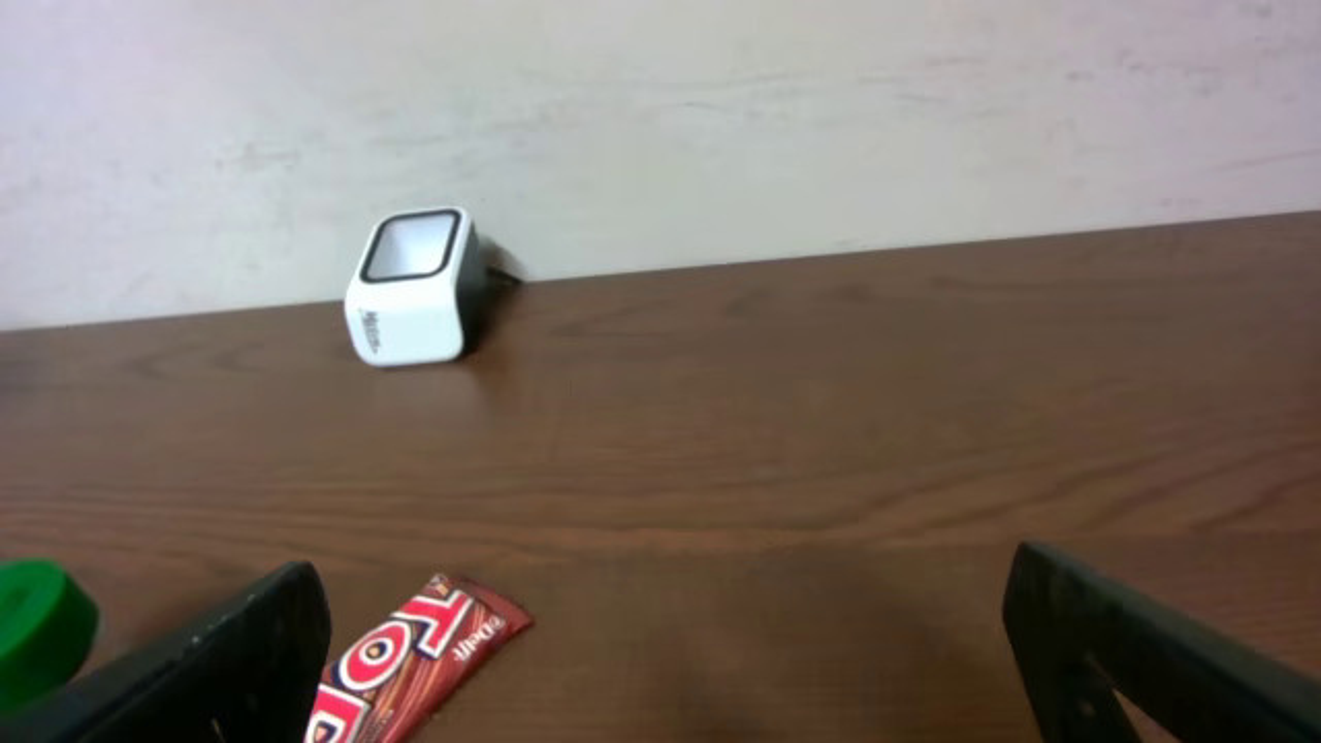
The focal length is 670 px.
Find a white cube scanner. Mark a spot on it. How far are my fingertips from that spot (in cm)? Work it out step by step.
Where the fingertips would meet: pixel (653, 614), depth: about 9.5 cm
White cube scanner: pixel (415, 300), depth: about 47.4 cm
Forward = object depth - fingertip depth = 47.4 - 9.5 = 37.9 cm
Right of the fingertips: about -16.9 cm
Down from the fingertips: about -8.3 cm
Distance = sqrt(forward^2 + right^2 + down^2) = sqrt(37.9^2 + (-16.9)^2 + (-8.3)^2) = 42.3 cm
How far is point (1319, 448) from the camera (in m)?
0.318
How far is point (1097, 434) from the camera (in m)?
0.347
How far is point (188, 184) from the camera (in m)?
0.589
